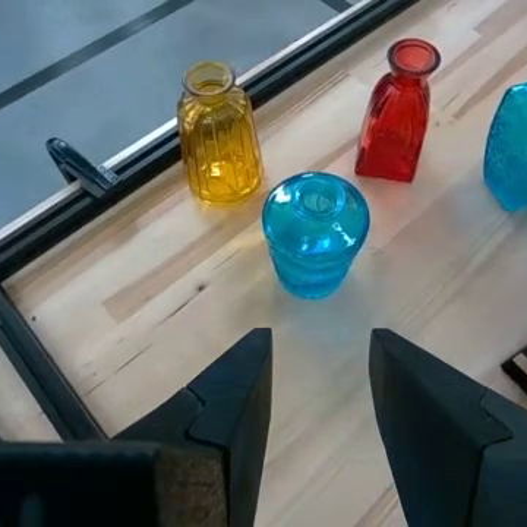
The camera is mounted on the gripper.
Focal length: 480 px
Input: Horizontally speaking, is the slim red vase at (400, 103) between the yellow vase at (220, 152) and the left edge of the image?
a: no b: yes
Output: a
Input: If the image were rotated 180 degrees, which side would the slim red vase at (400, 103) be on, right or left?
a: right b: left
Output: b
